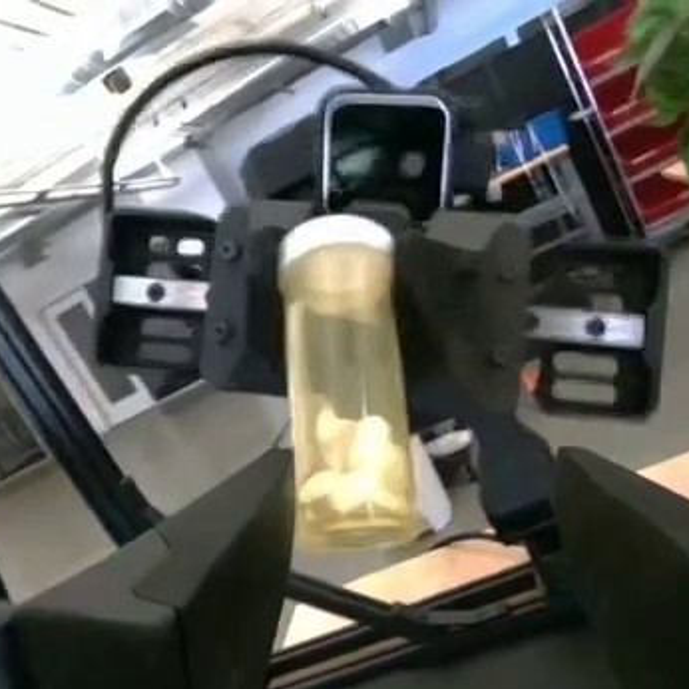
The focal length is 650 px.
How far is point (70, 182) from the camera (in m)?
4.547
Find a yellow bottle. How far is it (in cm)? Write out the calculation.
Position in the image: (347, 399)
Edge pixels: (337, 215), (360, 546)
Size in pixels = sqrt((360 - 337)^2 + (546 - 215)^2) = 332 px
Physical size: about 6.7 cm
Distance = focal length * physical size / size in pixels = 650 * 6.7 / 332 = 13.1 cm
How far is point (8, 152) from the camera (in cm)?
423.4
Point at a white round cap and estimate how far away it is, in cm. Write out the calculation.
Position in the image: (329, 229)
Edge pixels: (281, 245), (388, 229)
Size in pixels = sqrt((388 - 281)^2 + (245 - 229)^2) = 108 px
Physical size: about 2.3 cm
Distance = focal length * physical size / size in pixels = 650 * 2.3 / 108 = 13.8 cm
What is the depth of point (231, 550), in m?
0.071
